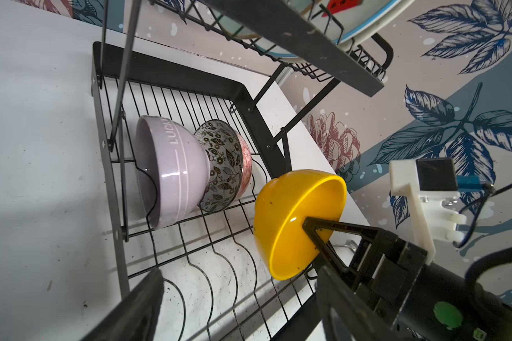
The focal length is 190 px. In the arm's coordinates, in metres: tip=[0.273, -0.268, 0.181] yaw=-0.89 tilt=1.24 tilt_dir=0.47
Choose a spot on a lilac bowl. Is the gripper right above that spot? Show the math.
Lilac bowl: pixel (171, 176)
Going straight down, the gripper lands at: (153, 313)
Error right in the picture ≈ -0.033 m (measured in the arm's xy plane; from this camera angle, the point appears right of the landing spot)
Error up in the picture ≈ 0.081 m
Picture right, in the arm's axes = (cos(yaw), sin(yaw)) = (cos(-0.89), sin(-0.89)) = (0.629, -0.777)
Picture up, in the arm's axes = (-sin(yaw), cos(yaw)) = (0.777, 0.629)
Move = error right × picture right + error up × picture up = -0.033 × (0.629, -0.777) + 0.081 × (0.777, 0.629) = (0.042, 0.077) m
New position = tip + move = (0.273, -0.268) + (0.042, 0.077) = (0.315, -0.191) m
Distance to move = √(0.042² + 0.077²) = 0.088 m
Lined up (within 0.02 m)? 0.088 ≥ 0.02, so no
